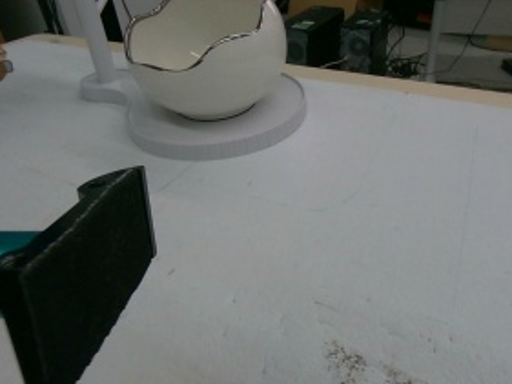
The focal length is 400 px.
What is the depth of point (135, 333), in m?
0.192
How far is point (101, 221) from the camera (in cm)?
7.0
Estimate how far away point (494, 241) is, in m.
0.232
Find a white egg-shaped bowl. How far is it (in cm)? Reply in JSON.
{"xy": [217, 6], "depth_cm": 36.3}
